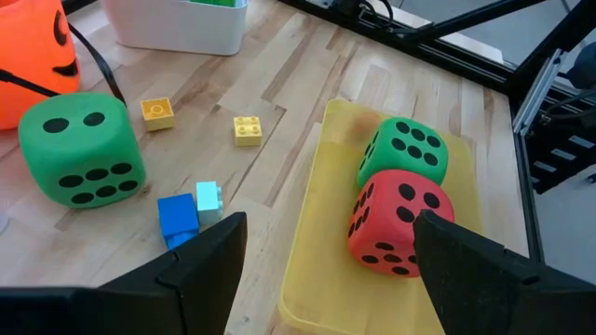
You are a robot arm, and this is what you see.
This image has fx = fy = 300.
Teleop here — fingers closer to the yellow tray at column 340, row 299 or the white bin at column 164, row 24?
a: the yellow tray b: the white bin
-> a
Relative to my fingertips, how far to the side is the dice at column 81, row 154?
a: 187 millimeters right b: 187 millimeters left
-> b
Advance the TCP 300 millimeters along its approach direction: would it remain short of the dice at column 81, row 154?
a: No b: Yes
-> a
